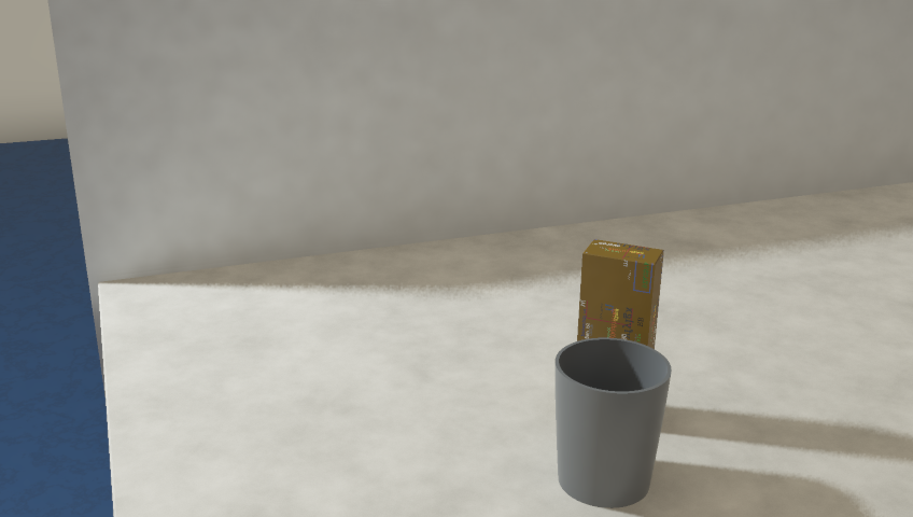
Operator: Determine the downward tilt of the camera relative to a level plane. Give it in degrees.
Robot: 23 degrees
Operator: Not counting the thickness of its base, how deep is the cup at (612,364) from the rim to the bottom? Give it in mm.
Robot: 104 millimeters
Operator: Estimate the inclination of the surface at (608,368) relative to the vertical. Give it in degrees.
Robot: 4 degrees
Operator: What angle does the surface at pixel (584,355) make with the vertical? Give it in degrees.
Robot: 3 degrees
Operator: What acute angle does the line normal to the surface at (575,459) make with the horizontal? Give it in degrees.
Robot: 5 degrees
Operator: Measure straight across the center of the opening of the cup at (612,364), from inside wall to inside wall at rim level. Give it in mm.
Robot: 84 millimeters
